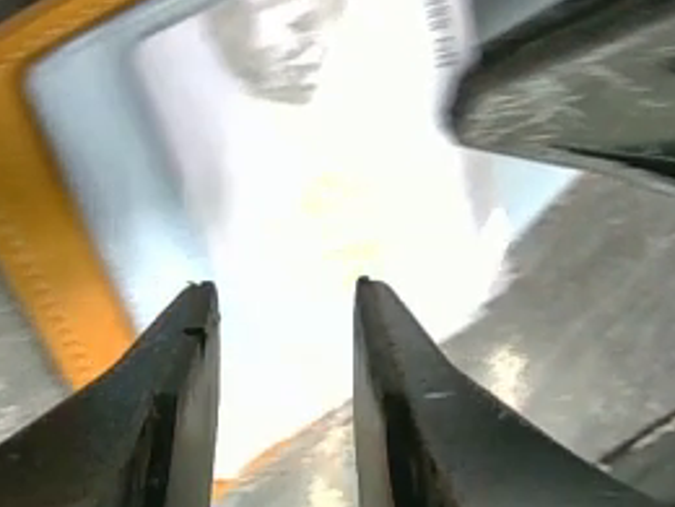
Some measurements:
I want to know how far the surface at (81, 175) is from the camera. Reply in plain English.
I'd estimate 144 millimeters.
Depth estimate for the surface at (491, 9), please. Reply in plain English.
Roughly 192 millimeters.
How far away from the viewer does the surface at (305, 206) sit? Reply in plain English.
169 millimeters.
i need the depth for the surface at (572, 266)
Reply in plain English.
It's about 271 millimeters away.
